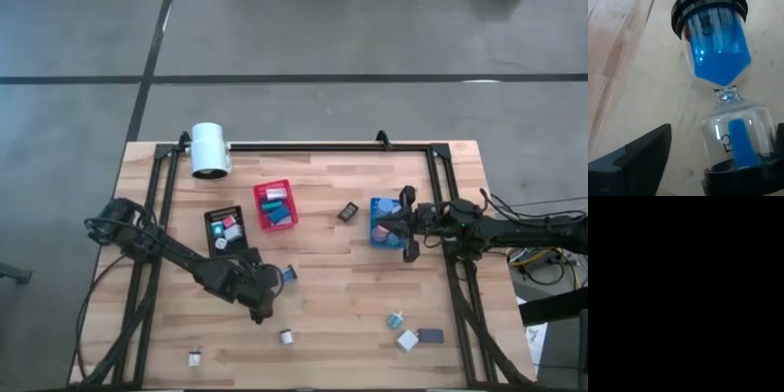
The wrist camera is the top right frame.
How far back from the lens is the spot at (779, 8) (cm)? 11.8
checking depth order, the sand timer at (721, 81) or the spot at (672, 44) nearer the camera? sand timer at (721, 81)
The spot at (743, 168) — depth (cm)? 6.8
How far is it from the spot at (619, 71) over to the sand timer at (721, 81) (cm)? 8.7
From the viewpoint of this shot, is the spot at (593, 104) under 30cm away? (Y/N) Y.
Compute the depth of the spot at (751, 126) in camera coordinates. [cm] 7.9
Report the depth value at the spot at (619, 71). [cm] 14.3
